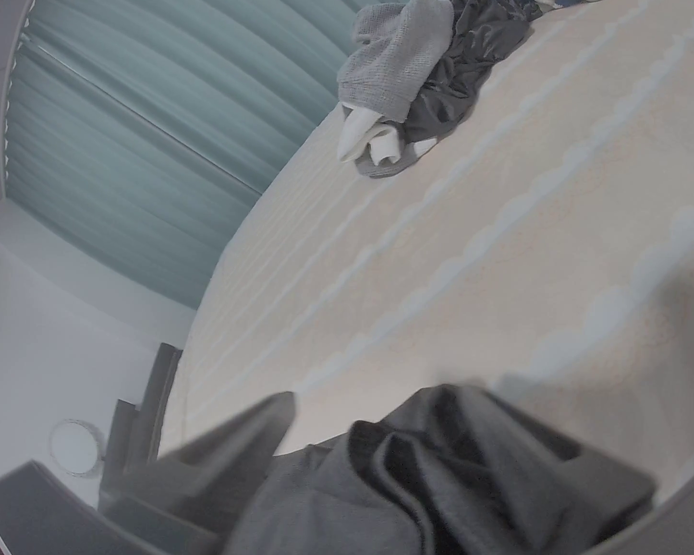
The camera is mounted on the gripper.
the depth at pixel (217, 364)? around 483 mm
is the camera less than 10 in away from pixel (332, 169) nope
